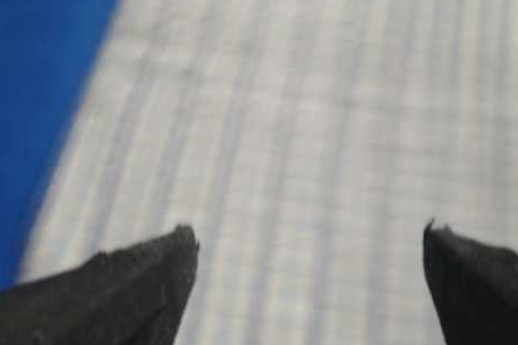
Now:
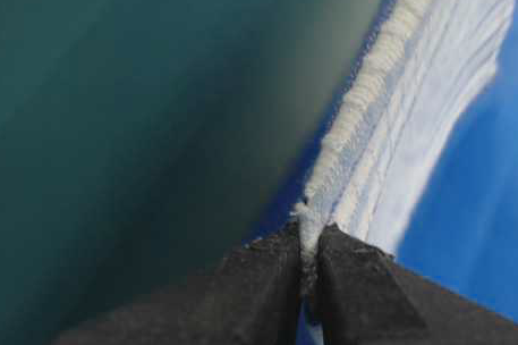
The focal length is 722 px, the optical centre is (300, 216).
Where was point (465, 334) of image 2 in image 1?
on the gripper
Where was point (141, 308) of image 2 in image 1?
on the gripper
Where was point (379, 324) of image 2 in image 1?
on the gripper
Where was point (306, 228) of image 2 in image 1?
moved
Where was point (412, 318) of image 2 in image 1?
on the gripper
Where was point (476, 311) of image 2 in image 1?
on the gripper
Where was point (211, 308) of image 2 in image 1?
on the gripper
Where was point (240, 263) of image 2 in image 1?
on the gripper
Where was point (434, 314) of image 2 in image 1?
on the gripper
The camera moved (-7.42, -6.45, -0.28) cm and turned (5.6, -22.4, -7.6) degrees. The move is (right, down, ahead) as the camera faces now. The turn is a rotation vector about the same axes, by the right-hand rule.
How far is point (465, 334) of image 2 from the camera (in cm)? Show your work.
Same point in image 1: it moves with the camera, so can't triangulate
Depth by eye ≈ 9.3 cm
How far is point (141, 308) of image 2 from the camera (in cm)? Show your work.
Same point in image 1: it moves with the camera, so can't triangulate
Depth by eye ≈ 10.3 cm
